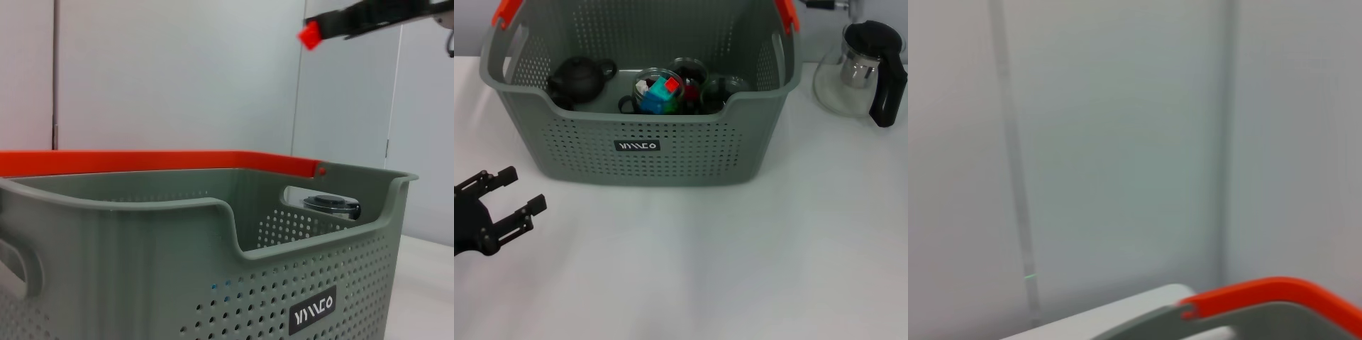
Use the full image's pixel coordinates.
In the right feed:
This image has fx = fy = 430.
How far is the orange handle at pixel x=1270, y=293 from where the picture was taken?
44.6 cm
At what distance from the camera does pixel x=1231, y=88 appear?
66.5 cm
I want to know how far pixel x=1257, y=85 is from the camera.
60.1 cm
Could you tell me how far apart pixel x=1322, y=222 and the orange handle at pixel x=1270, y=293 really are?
13.8 cm
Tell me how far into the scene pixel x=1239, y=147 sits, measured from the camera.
66.8 cm
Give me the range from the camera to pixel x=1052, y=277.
73.5 cm
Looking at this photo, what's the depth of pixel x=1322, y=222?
52.9 cm
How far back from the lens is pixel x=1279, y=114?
57.4 cm
